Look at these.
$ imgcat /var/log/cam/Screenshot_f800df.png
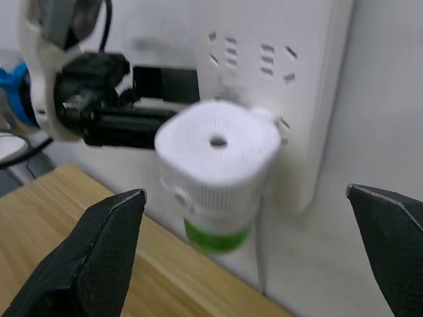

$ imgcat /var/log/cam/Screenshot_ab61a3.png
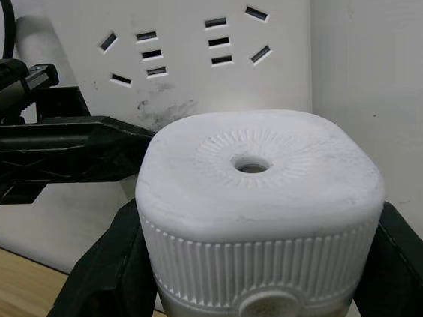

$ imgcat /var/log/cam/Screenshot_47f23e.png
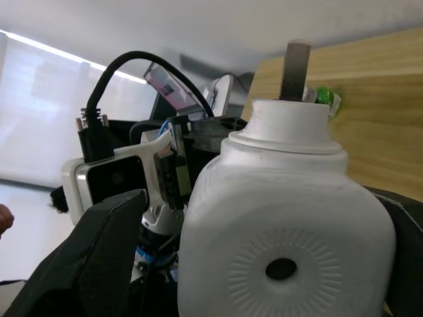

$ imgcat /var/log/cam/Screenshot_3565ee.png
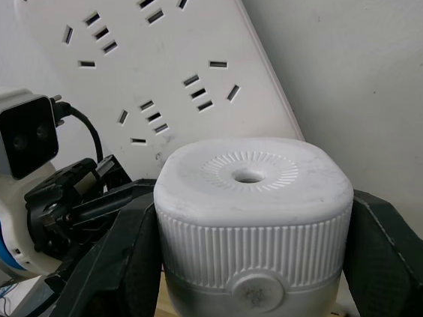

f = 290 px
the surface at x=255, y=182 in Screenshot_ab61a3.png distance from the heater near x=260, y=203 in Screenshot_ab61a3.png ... 0.7 centimetres
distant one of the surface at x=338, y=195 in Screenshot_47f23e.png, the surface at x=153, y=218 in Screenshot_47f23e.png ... the surface at x=153, y=218 in Screenshot_47f23e.png
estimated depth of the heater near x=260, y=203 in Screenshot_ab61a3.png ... 5.8 centimetres
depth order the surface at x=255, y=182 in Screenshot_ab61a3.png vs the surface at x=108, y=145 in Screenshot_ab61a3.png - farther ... the surface at x=108, y=145 in Screenshot_ab61a3.png
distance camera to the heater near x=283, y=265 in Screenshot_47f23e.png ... 7.9 centimetres
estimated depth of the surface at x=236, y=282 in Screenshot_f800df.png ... 37.2 centimetres
